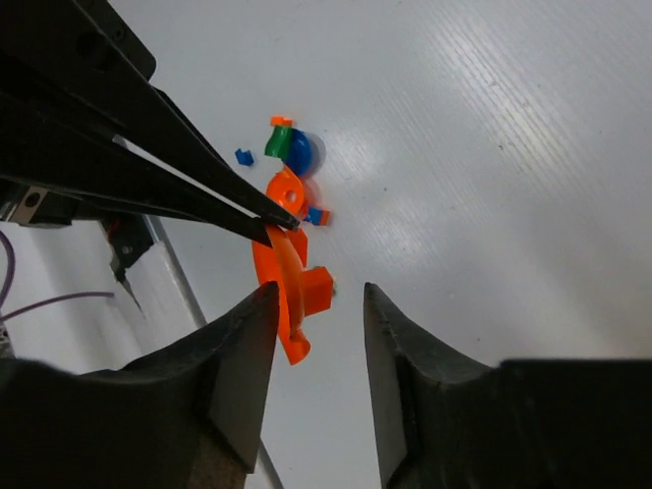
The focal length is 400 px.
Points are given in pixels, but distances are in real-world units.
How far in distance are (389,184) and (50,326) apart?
0.69 meters

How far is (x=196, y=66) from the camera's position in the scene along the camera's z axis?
19.12 inches

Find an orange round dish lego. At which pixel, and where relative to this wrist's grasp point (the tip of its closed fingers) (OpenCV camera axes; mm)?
[289, 273], offset (-10, -8, -9)

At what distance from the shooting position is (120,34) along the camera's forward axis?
130 mm

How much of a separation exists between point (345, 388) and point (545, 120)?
0.29 m

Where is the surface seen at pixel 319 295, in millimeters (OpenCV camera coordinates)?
(-5, 20, 150)

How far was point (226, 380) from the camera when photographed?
79mm

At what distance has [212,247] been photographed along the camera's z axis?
1.577ft

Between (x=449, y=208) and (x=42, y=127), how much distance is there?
0.29 m

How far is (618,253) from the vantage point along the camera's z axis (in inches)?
10.80

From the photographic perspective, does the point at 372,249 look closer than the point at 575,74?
No

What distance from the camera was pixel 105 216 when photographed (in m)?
0.56

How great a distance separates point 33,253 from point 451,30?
0.79 meters

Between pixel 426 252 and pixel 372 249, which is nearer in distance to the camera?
pixel 426 252

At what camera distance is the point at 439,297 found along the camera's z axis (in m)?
0.34

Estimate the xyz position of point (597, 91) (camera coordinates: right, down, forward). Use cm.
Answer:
(18.5, -10.6, 27.7)

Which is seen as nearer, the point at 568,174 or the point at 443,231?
the point at 568,174

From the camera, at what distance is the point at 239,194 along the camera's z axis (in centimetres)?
12.7
